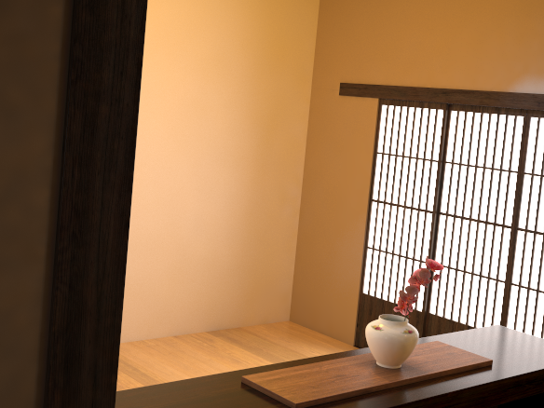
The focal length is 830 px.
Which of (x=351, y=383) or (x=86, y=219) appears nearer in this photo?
(x=86, y=219)

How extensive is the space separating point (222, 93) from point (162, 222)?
1112 millimetres

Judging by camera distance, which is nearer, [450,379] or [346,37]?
[450,379]

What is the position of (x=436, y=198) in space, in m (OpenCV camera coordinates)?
(1.21, -0.04, 6.07)

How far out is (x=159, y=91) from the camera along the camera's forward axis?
20.1 feet

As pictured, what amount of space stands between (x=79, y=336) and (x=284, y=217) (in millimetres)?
5161

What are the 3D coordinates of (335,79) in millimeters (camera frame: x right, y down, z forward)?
(533, -1037, 6839)

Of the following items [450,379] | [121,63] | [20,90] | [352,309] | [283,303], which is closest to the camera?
[20,90]

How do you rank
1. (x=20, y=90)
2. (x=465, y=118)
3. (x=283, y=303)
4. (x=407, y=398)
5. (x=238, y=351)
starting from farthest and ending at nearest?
(x=283, y=303)
(x=238, y=351)
(x=465, y=118)
(x=407, y=398)
(x=20, y=90)

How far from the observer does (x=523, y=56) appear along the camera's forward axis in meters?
5.47

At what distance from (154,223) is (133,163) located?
4.31 metres

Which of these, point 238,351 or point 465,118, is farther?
point 238,351

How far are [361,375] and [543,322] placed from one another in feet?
9.93

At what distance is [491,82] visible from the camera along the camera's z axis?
5.67 meters

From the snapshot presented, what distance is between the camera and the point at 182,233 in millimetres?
6442

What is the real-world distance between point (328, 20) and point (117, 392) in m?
4.96

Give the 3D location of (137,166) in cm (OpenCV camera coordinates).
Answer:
(-99, -28, 609)

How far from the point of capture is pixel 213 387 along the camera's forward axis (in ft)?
8.64

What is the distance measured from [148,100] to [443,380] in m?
3.77

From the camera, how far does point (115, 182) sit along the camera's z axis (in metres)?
1.97

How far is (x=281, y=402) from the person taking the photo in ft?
8.35

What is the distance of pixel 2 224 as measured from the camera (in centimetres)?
182

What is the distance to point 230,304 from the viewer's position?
22.5 feet
